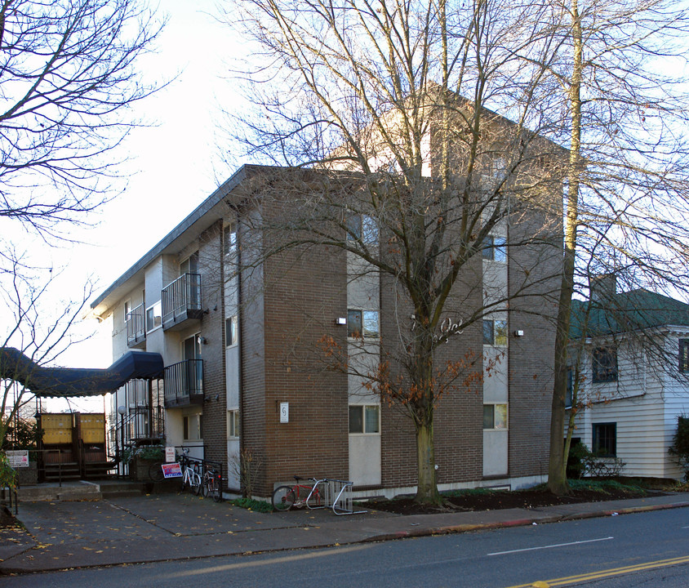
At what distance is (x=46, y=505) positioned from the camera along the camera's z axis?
17484 millimetres

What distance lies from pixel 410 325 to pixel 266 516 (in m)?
6.10

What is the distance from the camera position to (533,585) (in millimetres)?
8242

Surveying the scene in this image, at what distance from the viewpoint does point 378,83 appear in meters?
15.8

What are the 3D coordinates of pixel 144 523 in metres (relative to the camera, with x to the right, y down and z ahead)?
(-4.13, 4.74, 14.70)

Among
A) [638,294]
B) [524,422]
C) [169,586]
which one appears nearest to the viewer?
[169,586]

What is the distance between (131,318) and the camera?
28.9 meters

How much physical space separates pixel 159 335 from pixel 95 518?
33.8ft

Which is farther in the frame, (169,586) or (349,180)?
(349,180)

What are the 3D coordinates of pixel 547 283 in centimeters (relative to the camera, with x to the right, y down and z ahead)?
(614, -31, 2152)

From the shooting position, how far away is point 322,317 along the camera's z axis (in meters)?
18.3

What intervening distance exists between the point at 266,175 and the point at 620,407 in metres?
17.2

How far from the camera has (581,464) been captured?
76.0 feet

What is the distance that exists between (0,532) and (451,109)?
11833 millimetres

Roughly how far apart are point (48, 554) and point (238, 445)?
7.93 m

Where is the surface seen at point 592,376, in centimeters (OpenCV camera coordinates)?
(863, 286, 2475)

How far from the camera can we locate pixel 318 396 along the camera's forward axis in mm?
17984

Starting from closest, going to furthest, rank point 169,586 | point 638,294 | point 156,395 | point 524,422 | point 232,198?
point 169,586 < point 638,294 < point 232,198 < point 524,422 < point 156,395

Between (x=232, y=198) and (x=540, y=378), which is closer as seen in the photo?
(x=232, y=198)

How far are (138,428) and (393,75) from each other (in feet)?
63.1

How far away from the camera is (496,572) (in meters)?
9.18

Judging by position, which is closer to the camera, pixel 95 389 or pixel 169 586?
pixel 169 586

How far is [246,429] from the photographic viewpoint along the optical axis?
1833 centimetres
